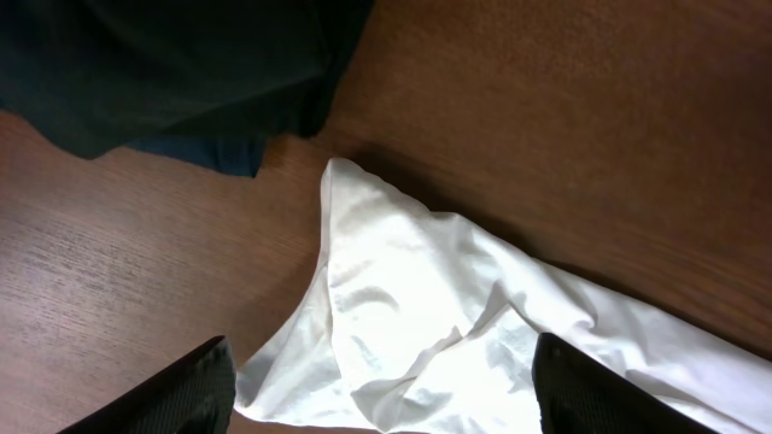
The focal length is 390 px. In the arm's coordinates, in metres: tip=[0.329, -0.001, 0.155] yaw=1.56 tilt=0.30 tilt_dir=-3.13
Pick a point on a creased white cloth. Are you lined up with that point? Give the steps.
Creased white cloth: pixel (398, 355)
Going straight down, the gripper lands at: (387, 242)
Gap right in the image: about 0.009 m
Gap up in the image: about -0.080 m
Image right, in the arm's axes = (cos(yaw), sin(yaw)) = (cos(1.56), sin(1.56)) = (0.011, 1.000)
Image up, in the arm's axes = (-sin(yaw), cos(yaw)) = (-1.000, 0.011)
Move = gap right * image right + gap up * image up = 0.009 * (0.011, 1.000) + (-0.080) * (-1.000, 0.011) = (0.080, 0.008) m
Target = tip + move = (0.329, -0.001) + (0.080, 0.008) = (0.409, 0.007) m
Length of the move = sqrt(0.080^2 + 0.008^2) = 0.080 m
Lined up (within 0.02 m)? 0.080 >= 0.02, so no
